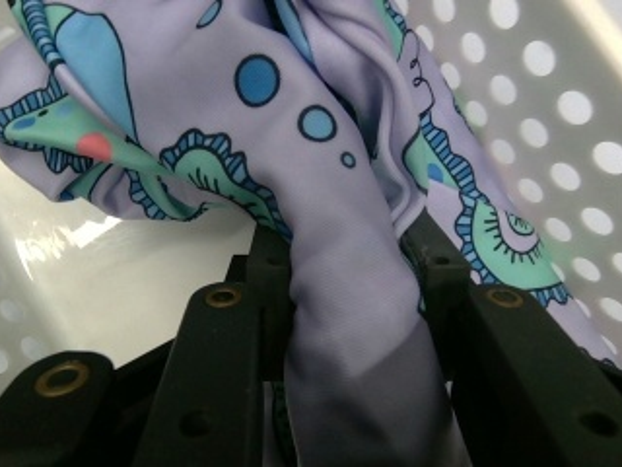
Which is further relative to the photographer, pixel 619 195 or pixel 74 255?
pixel 74 255

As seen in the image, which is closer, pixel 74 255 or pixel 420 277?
pixel 420 277

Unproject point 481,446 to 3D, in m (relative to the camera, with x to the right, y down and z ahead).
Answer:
(0.028, 0.035, 0.068)

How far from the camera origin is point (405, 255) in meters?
0.09

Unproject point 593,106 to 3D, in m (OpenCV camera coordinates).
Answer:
(0.063, -0.028, 0.093)

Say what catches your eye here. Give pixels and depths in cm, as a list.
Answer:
- patterned cloth [327,176]: 7.8 cm

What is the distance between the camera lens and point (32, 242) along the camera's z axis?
0.15m

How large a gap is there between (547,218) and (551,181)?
1.1cm

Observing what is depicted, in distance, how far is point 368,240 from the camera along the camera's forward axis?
7.7 cm

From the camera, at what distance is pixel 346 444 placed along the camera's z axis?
7.3 centimetres

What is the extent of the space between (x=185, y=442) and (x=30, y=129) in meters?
0.07

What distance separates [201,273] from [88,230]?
0.141 ft

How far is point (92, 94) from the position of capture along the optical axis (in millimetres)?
81

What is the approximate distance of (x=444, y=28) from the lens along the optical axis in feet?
0.36

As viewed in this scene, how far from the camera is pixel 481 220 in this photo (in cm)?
11.6

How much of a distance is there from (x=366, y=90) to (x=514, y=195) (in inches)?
2.53

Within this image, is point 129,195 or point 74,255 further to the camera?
point 74,255

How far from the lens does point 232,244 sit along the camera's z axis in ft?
0.49
